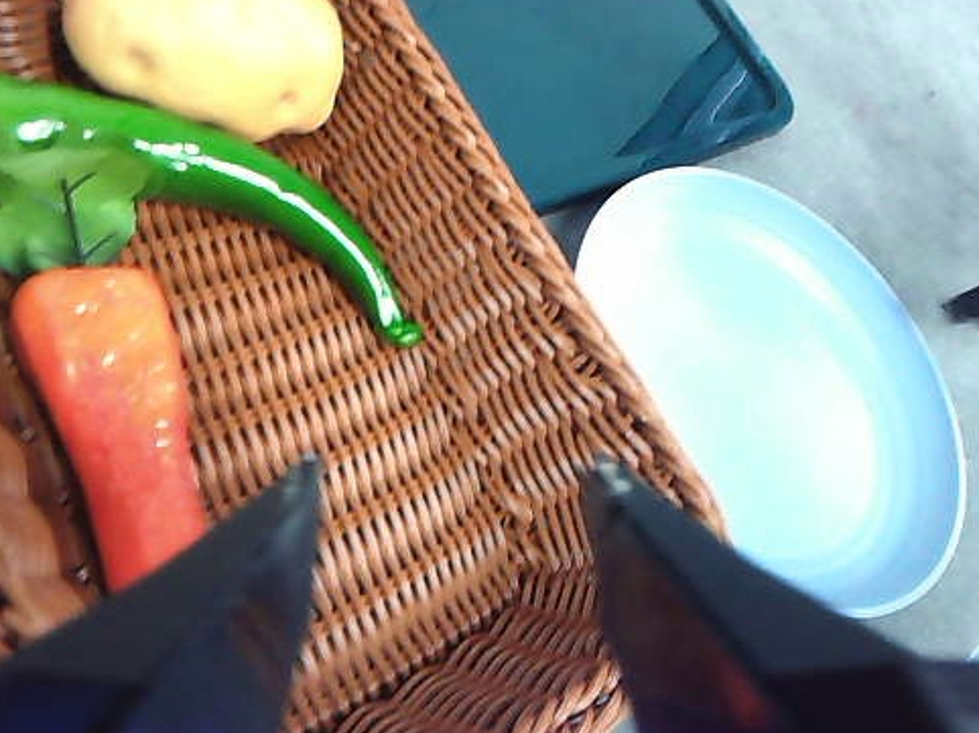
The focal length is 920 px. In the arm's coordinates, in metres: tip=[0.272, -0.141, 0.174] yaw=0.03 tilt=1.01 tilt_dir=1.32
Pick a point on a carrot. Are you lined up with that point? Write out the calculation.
Carrot: pixel (112, 415)
Spot straight below the gripper: (230, 701)
Error right in the image ≈ -0.047 m
Error up in the image ≈ 0.059 m
Image right, in the arm's axes = (cos(yaw), sin(yaw)) = (cos(0.03), sin(0.03)) = (1.000, 0.030)
Image up, in the arm's axes = (-sin(yaw), cos(yaw)) = (-0.030, 1.000)
Move = error right × image right + error up × image up = -0.047 × (1.000, 0.030) + 0.059 × (-0.030, 1.000) = (-0.049, 0.058) m
Target = tip + move = (0.272, -0.141) + (-0.049, 0.058) = (0.223, -0.083) m
Distance to move = √((-0.049)² + 0.058²) = 0.076 m
Lined up (within 0.02 m)? 0.076 ≥ 0.02, so no
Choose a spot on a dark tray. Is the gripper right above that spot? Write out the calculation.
Dark tray: pixel (573, 39)
Spot straight below the gripper: (230, 701)
Error right in the image ≈ 0.132 m
Error up in the image ≈ 0.322 m
Image right, in the arm's axes = (cos(yaw), sin(yaw)) = (cos(0.03), sin(0.03)) = (1.000, 0.030)
Image up, in the arm's axes = (-sin(yaw), cos(yaw)) = (-0.030, 1.000)
Move = error right × image right + error up × image up = 0.132 × (1.000, 0.030) + 0.322 × (-0.030, 1.000) = (0.122, 0.326) m
Target = tip + move = (0.272, -0.141) + (0.122, 0.326) = (0.394, 0.185) m
Distance to move = √(0.122² + 0.326²) = 0.348 m
Lined up (within 0.02 m)? 0.348 ≥ 0.02, so no
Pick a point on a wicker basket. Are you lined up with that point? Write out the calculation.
Wicker basket: pixel (482, 425)
Spot straight below the gripper: (230, 701)
Error right in the image ≈ 0.073 m
Error up in the image ≈ 0.092 m
Image right, in the arm's axes = (cos(yaw), sin(yaw)) = (cos(0.03), sin(0.03)) = (1.000, 0.030)
Image up, in the arm's axes = (-sin(yaw), cos(yaw)) = (-0.030, 1.000)
Move = error right × image right + error up × image up = 0.073 × (1.000, 0.030) + 0.092 × (-0.030, 1.000) = (0.070, 0.094) m
Target = tip + move = (0.272, -0.141) + (0.070, 0.094) = (0.342, -0.047) m
Distance to move = √(0.070² + 0.094²) = 0.117 m
Lined up (within 0.02 m)? 0.117 ≥ 0.02, so no
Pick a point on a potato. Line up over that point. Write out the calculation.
Potato: pixel (202, 29)
Spot straight below the gripper: (230, 701)
Error right in the image ≈ -0.046 m
Error up in the image ≈ 0.178 m
Image right, in the arm's axes = (cos(yaw), sin(yaw)) = (cos(0.03), sin(0.03)) = (1.000, 0.030)
Image up, in the arm's axes = (-sin(yaw), cos(yaw)) = (-0.030, 1.000)
Move = error right × image right + error up × image up = -0.046 × (1.000, 0.030) + 0.178 × (-0.030, 1.000) = (-0.051, 0.177) m
Target = tip + move = (0.272, -0.141) + (-0.051, 0.177) = (0.221, 0.036) m
Distance to move = √((-0.051)² + 0.177²) = 0.184 m
Lined up already (within 0.02 m)? 0.184 ≥ 0.02, so no
